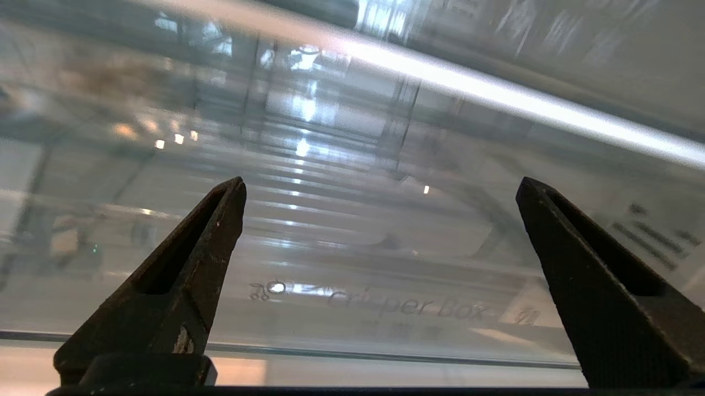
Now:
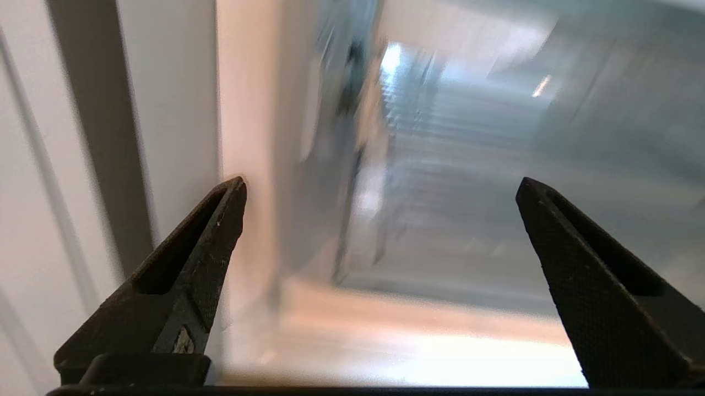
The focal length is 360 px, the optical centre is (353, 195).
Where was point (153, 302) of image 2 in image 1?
on the gripper
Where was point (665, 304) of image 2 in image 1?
on the gripper
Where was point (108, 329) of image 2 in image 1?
on the gripper
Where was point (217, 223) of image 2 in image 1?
on the gripper
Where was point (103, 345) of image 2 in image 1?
on the gripper
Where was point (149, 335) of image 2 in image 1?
on the gripper
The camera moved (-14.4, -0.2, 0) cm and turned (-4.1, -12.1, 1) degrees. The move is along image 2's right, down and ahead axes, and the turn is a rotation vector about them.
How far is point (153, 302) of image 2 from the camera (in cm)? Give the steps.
In image 1: it moves with the camera, so can't triangulate
Estimated depth: about 7.4 cm
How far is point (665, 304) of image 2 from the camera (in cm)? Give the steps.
In image 1: it moves with the camera, so can't triangulate
Estimated depth: about 7.2 cm
